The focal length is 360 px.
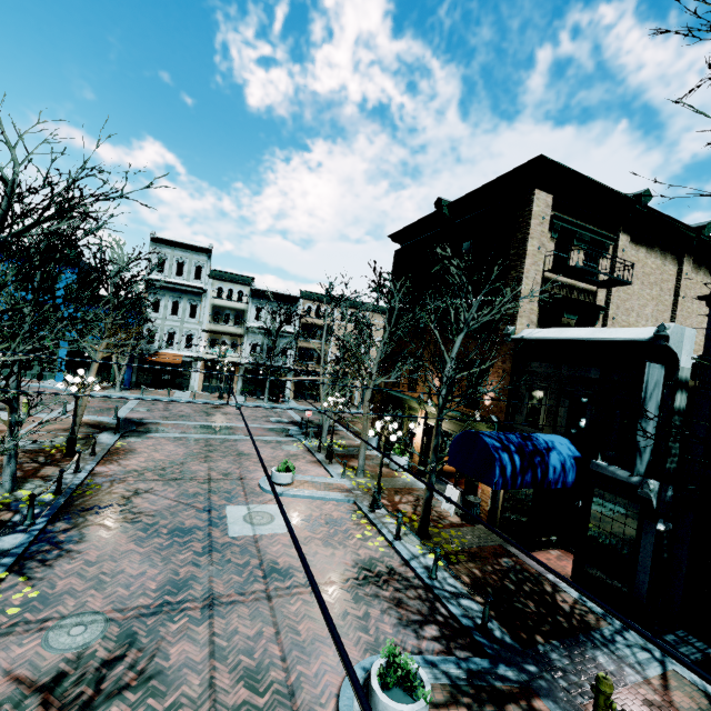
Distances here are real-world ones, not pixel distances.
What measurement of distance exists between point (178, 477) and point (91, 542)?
505cm

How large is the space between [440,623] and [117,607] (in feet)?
23.8

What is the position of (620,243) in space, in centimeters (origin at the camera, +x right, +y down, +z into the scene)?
(1150, -485, 1543)

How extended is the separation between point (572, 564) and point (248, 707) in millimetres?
9786

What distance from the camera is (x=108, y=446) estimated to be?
1680cm

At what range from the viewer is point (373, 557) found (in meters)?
10.9

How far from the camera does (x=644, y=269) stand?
16594 millimetres

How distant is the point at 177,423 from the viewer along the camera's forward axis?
22906 mm

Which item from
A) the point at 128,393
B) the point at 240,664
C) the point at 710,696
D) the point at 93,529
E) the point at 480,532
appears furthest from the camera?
the point at 128,393

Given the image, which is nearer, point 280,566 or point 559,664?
point 559,664

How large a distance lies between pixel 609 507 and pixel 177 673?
36.8ft

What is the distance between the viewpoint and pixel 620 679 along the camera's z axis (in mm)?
7383

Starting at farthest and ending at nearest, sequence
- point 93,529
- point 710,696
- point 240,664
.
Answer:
1. point 93,529
2. point 710,696
3. point 240,664

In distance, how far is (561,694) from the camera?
683cm

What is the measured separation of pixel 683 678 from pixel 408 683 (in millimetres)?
6659

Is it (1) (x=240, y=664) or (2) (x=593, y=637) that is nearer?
(1) (x=240, y=664)

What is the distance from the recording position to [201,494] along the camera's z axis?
13.4 meters

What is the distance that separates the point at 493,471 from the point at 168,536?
31.1ft

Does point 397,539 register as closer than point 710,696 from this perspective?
No

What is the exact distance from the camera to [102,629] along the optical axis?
23.1 ft

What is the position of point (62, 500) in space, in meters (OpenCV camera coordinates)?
(-9.37, 4.64, 11.38)

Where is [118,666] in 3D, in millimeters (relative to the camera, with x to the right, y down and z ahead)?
(-4235, 5544, 6348)

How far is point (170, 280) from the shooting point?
110 ft
